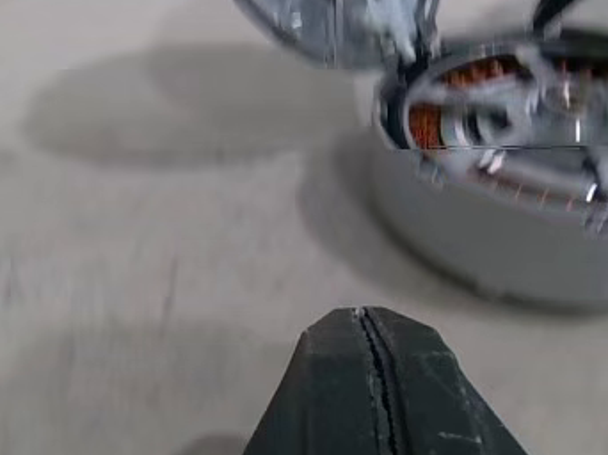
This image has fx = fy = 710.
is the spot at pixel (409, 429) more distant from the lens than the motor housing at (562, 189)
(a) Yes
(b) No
(b)
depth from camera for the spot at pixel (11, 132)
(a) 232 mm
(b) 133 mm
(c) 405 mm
(a)
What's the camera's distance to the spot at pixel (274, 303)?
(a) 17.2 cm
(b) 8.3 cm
(a)
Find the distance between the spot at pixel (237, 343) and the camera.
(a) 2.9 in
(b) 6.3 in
(b)
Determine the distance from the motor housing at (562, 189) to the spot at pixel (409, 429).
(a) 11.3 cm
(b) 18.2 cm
(a)
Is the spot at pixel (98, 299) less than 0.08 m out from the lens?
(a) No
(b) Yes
(a)
